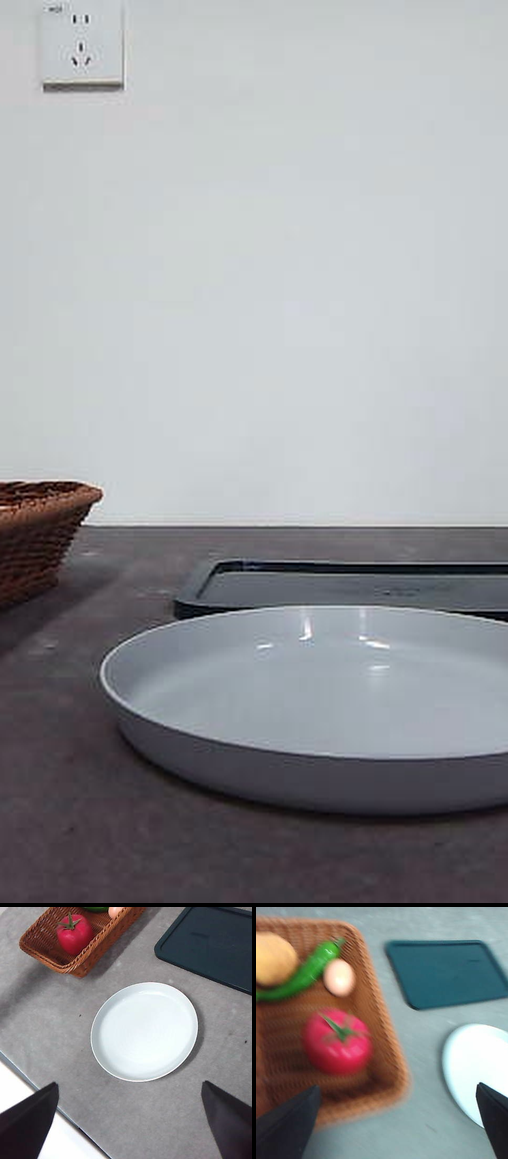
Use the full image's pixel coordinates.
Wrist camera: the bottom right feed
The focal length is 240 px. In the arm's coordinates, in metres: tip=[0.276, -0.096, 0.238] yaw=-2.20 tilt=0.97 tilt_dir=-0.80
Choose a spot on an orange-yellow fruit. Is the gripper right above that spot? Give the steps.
Orange-yellow fruit: pixel (265, 958)
Spot straight below the gripper: (359, 1151)
Offset right in the picture ≈ -0.145 m
Offset up in the picture ≈ 0.201 m
Picture right, in the arm's axes = (cos(yaw), sin(yaw)) = (cos(-2.20), sin(-2.20)) = (-0.589, -0.808)
Picture up, in the arm's axes = (-sin(yaw), cos(yaw)) = (0.808, -0.589)
Move = offset right · picture right + offset up · picture up = -0.145 · (-0.589, -0.808) + 0.201 · (0.808, -0.589) = (0.248, -0.001) m
New position = tip + move = (0.276, -0.096) + (0.248, -0.001) = (0.524, -0.097) m
Length of the move = √(0.248² + (-0.001)²) = 0.248 m
Lined up (within 0.02 m)? 0.248 ≥ 0.02, so no
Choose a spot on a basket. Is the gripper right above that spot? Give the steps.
Basket: pixel (379, 1013)
Spot straight below the gripper: (359, 1151)
Offset right in the picture ≈ 0.007 m
Offset up in the picture ≈ 0.164 m
Picture right, in the arm's axes = (cos(yaw), sin(yaw)) = (cos(-2.20), sin(-2.20)) = (-0.589, -0.808)
Picture up, in the arm's axes = (-sin(yaw), cos(yaw)) = (0.808, -0.589)
Move = offset right · picture right + offset up · picture up = 0.007 · (-0.589, -0.808) + 0.164 · (0.808, -0.589) = (0.128, -0.102) m
New position = tip + move = (0.276, -0.096) + (0.128, -0.102) = (0.404, -0.198) m
Length of the move = √(0.128² + (-0.102)²) = 0.164 m
Lined up (within 0.02 m)? 0.164 ≥ 0.02, so no
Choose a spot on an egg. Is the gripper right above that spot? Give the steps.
Egg: pixel (339, 976)
Spot straight below the gripper: (359, 1151)
Offset right in the picture ≈ -0.056 m
Offset up in the picture ≈ 0.225 m
Picture right, in the arm's axes = (cos(yaw), sin(yaw)) = (cos(-2.20), sin(-2.20)) = (-0.589, -0.808)
Picture up, in the arm's axes = (-sin(yaw), cos(yaw)) = (0.808, -0.589)
Move = offset right · picture right + offset up · picture up = -0.056 · (-0.589, -0.808) + 0.225 · (0.808, -0.589) = (0.215, -0.087) m
New position = tip + move = (0.276, -0.096) + (0.215, -0.087) = (0.491, -0.183) m
Length of the move = √(0.215² + (-0.087)²) = 0.232 m
Lined up (within 0.02 m)? 0.232 ≥ 0.02, so no
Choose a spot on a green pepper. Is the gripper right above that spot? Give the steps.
Green pepper: pixel (300, 975)
Spot straight below the gripper: (359, 1151)
Offset right in the picture ≈ -0.112 m
Offset up in the picture ≈ 0.224 m
Picture right, in the arm's axes = (cos(yaw), sin(yaw)) = (cos(-2.20), sin(-2.20)) = (-0.589, -0.808)
Picture up, in the arm's axes = (-sin(yaw), cos(yaw)) = (0.808, -0.589)
Move = offset right · picture right + offset up · picture up = -0.112 · (-0.589, -0.808) + 0.224 · (0.808, -0.589) = (0.247, -0.041) m
New position = tip + move = (0.276, -0.096) + (0.247, -0.041) = (0.523, -0.137) m
Length of the move = √(0.247² + (-0.041)²) = 0.250 m
Lined up (within 0.02 m)? 0.250 ≥ 0.02, so no
